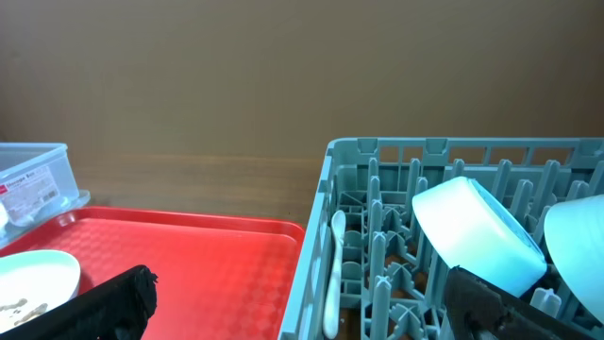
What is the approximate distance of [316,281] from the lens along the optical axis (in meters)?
0.250

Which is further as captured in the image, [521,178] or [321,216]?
[521,178]

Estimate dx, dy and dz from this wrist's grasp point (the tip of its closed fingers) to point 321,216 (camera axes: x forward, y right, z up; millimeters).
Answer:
(199, 21, -11)

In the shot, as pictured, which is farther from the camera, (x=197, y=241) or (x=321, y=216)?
(x=197, y=241)

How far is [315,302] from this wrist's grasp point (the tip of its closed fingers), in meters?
0.166

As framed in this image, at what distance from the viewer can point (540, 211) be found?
39.3cm

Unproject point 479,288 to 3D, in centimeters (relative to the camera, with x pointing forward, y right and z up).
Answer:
(7.8, 4.6, -3.1)

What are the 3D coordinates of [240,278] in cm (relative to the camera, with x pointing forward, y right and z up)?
(35.5, -6.9, -12.7)

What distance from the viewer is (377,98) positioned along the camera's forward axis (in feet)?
1.903

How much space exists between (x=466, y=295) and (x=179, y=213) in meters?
0.442

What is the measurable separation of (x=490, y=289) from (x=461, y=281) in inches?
0.47

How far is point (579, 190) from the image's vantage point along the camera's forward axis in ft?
1.028

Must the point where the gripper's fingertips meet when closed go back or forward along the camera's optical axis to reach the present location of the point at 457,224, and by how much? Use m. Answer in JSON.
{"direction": "forward", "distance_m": 0.152}

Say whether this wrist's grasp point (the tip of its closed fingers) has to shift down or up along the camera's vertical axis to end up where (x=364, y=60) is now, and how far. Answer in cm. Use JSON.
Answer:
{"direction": "up", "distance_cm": 23.2}

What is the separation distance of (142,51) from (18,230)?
398 mm

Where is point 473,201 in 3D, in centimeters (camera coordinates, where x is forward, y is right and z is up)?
(25.1, 14.4, -2.7)

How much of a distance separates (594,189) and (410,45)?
0.334 m

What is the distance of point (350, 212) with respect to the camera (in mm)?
432

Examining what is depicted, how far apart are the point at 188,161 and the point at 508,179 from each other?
603 millimetres

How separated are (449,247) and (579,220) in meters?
0.109

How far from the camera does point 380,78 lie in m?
0.565

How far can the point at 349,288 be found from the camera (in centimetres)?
31.3

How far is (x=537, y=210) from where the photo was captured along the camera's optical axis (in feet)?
1.281

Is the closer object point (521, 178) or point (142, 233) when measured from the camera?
point (521, 178)

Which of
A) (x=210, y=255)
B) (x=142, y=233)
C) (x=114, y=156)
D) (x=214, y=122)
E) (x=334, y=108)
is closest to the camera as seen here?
(x=210, y=255)

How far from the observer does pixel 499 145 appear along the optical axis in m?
0.414

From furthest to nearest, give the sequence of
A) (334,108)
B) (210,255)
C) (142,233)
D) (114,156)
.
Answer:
(114,156) → (334,108) → (142,233) → (210,255)
